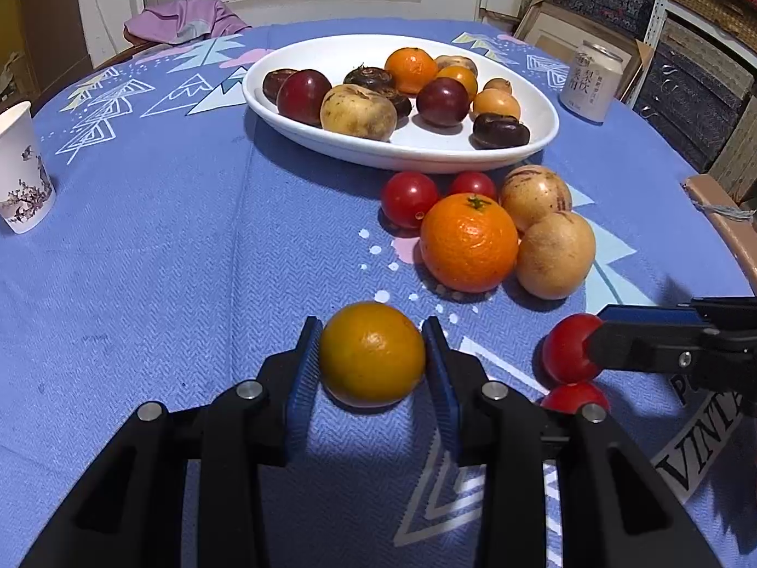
How wide must the gripper open to fit around the orange @ (468, 242)? Answer: 4.3 centimetres
